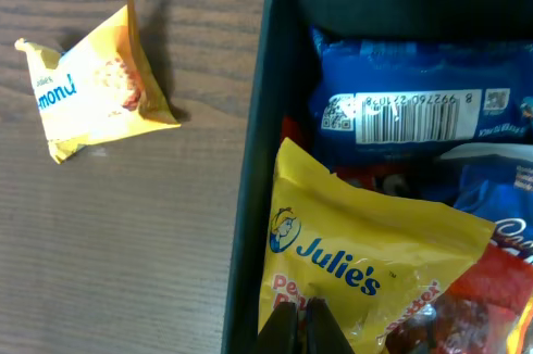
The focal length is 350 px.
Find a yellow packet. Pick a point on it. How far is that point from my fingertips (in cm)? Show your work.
Where the fingertips would meet: at (296, 320), depth ≈ 9.5 cm
Yellow packet: at (99, 98), depth ≈ 16.5 cm
Ahead = object depth - fingertip depth = 16.5 - 9.5 = 7.0 cm
Right of the fingertips ≈ -9.3 cm
Down from the fingertips ≈ -8.0 cm
Total distance = √(ahead² + right² + down²) = √(7.0² + (-9.3)² + (-8.0)²) = 14.1 cm
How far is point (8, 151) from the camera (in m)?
0.208
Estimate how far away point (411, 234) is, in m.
0.092
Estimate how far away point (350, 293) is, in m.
0.092
